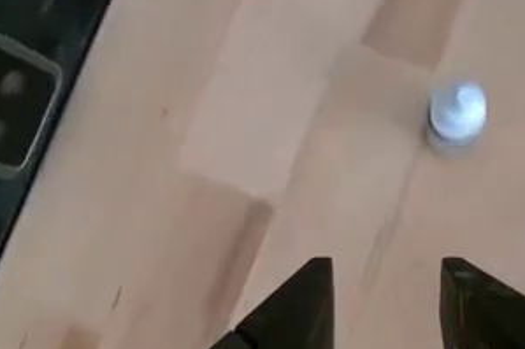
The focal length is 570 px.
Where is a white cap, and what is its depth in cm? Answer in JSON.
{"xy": [459, 107], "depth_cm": 17.3}
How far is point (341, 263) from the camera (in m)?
0.211
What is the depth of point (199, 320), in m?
0.213
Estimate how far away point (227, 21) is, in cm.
22.4
